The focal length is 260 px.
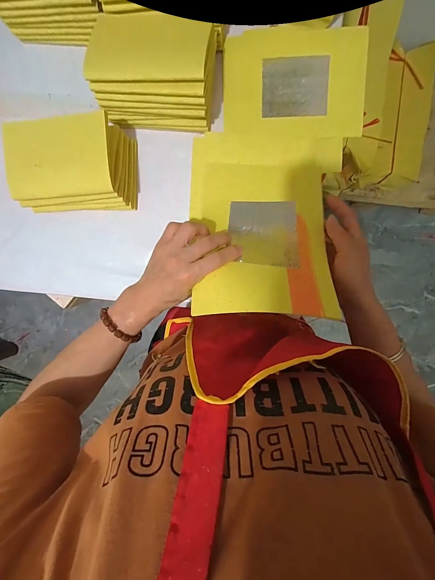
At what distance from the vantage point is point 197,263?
0.277 m

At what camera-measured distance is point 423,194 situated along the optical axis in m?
1.198

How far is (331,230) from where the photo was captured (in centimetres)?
31.5

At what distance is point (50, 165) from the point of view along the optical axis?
378 mm

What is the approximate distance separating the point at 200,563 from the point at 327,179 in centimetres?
119.7

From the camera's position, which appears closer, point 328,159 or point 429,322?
point 328,159

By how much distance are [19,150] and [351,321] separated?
0.516 m

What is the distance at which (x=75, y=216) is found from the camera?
486 mm

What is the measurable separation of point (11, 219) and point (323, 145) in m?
0.565

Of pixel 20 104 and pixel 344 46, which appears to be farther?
pixel 20 104

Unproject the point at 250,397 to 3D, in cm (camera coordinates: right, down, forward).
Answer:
(2.5, 8.2, 19.6)

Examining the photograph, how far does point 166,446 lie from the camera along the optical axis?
16.6 cm

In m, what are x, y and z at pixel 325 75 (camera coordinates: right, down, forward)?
(0.174, -0.345, 0.415)

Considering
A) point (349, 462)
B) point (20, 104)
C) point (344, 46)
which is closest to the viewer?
point (349, 462)

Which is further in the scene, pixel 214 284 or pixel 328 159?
pixel 328 159

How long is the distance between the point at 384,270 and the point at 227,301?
1.295m

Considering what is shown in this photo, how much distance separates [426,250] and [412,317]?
1.166 ft

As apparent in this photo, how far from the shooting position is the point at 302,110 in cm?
42.7

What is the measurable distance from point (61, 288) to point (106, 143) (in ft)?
0.953

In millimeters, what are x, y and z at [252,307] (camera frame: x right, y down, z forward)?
(36, 18, 264)

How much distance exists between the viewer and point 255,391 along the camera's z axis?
7.92 inches

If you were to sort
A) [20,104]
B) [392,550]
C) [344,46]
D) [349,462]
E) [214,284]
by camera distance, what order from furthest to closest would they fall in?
[20,104]
[344,46]
[214,284]
[349,462]
[392,550]

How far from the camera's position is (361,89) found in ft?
1.351
